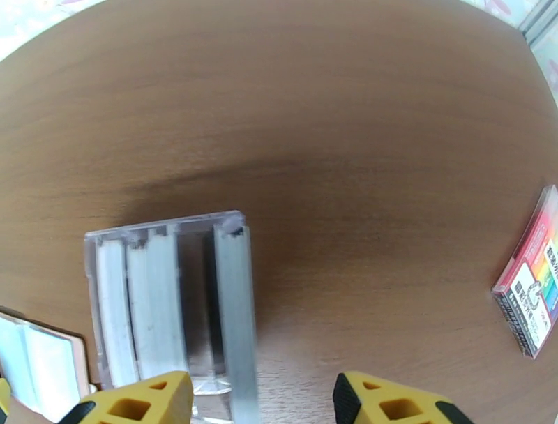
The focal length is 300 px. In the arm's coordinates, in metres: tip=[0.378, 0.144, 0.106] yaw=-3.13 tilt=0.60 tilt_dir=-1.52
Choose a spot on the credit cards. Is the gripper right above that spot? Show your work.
Credit cards: pixel (146, 307)
Where the gripper would land: (282, 323)
Error right in the image ≈ -0.064 m
Error up in the image ≈ 0.018 m
Image right, in the arm's axes = (cos(yaw), sin(yaw)) = (cos(-3.13), sin(-3.13)) = (-1.000, -0.012)
Image up, in the arm's axes = (-sin(yaw), cos(yaw)) = (0.012, -1.000)
Move = error right × image right + error up × image up = -0.064 × (-1.000, -0.012) + 0.018 × (0.012, -1.000) = (0.064, -0.017) m
Target = tip + move = (0.378, 0.144) + (0.064, -0.017) = (0.442, 0.127) m
Distance to move = √(0.064² + (-0.017)²) = 0.066 m
Lined up (within 0.02 m)? 0.066 ≥ 0.02, so no
